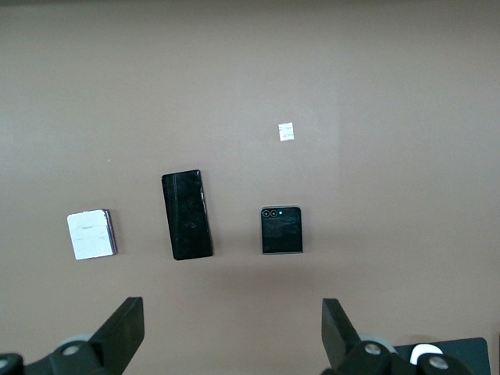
Report fingertip-to-small white scrap seen at 285,128 range. (in millimeters)
roughly 410 mm
How much further along its pointing direction must the tool tip go to reach the level of the black flip phone seen at 183,187, in millimeters?
The black flip phone seen at 183,187: 381 mm.
How far is the black flip phone seen at 183,187 laterally from where the fingertips are, in millimeters?
114 mm to the left, more or less.
